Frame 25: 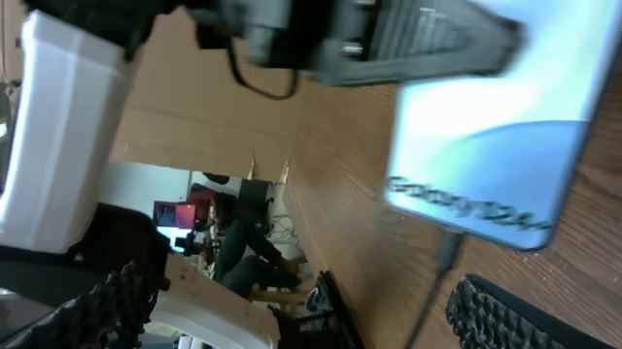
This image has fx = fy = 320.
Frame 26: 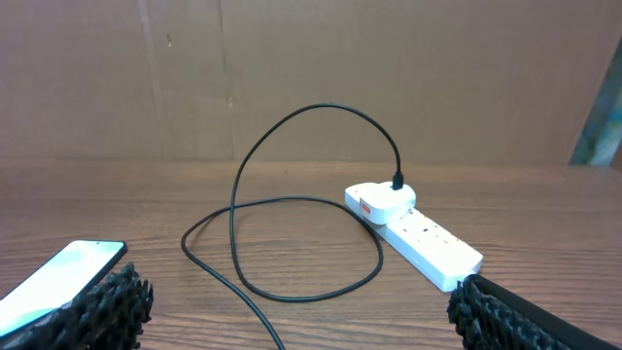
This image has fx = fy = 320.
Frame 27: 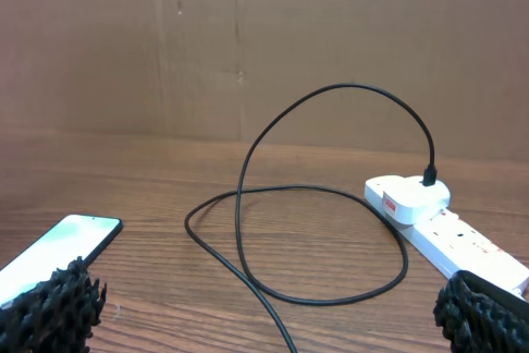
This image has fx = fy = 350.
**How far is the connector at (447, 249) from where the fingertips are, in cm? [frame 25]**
31.5 cm.

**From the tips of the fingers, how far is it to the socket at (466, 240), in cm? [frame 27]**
32.9 cm.

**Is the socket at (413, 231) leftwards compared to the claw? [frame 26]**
Nope.

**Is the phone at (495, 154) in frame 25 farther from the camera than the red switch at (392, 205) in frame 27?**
Nope.

